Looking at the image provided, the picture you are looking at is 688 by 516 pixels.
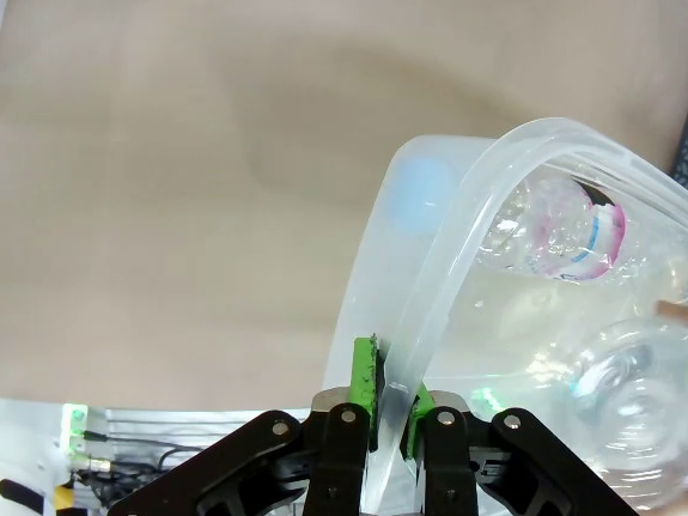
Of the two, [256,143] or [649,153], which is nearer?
[256,143]

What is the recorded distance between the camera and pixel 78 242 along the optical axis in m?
0.264

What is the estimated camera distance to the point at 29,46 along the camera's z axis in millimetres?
189

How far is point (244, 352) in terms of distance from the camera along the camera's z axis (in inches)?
14.22

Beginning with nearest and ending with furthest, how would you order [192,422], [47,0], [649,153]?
[47,0], [649,153], [192,422]

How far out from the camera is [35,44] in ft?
0.623

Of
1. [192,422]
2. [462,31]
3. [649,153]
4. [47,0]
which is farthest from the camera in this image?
[192,422]

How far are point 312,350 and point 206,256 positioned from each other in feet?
0.446

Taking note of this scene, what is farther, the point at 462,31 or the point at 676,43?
the point at 676,43

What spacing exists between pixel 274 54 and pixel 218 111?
0.050m

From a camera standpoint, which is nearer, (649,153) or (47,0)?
(47,0)

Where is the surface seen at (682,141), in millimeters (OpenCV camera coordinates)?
(413, -145, 403)

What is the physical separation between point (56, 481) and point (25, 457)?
68mm

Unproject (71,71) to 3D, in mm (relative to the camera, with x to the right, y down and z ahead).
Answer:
(-165, -112, 208)

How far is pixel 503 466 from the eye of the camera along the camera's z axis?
0.103 meters

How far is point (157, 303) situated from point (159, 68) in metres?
0.171

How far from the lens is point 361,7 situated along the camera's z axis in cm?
24.5

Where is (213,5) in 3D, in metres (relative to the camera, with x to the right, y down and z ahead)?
(-0.078, -0.149, 0.219)

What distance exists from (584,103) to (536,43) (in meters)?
0.086

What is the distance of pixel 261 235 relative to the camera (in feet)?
1.015

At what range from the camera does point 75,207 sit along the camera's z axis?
252 mm

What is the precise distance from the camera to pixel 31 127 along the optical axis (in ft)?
0.704

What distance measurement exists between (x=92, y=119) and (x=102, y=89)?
0.020 m
